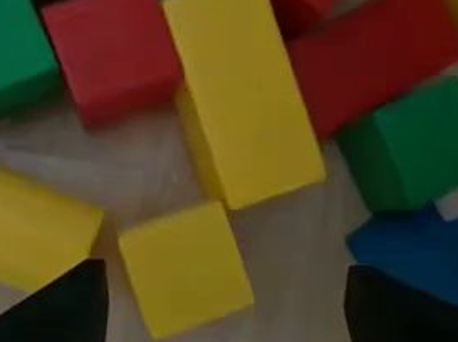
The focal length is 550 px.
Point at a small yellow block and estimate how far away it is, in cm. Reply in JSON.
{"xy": [183, 269], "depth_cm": 14.4}
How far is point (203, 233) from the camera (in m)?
0.145
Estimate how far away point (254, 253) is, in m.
0.178
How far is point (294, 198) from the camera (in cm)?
18.1
